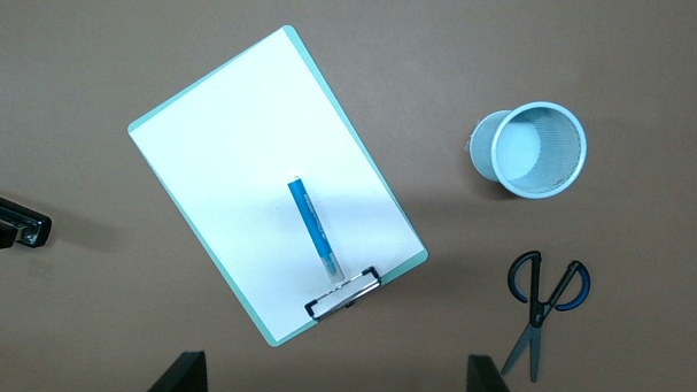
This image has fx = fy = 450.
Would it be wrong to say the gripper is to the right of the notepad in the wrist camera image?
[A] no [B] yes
[A]
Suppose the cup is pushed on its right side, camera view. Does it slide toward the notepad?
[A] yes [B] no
[A]
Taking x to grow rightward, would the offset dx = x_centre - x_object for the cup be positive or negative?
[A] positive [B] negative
[B]
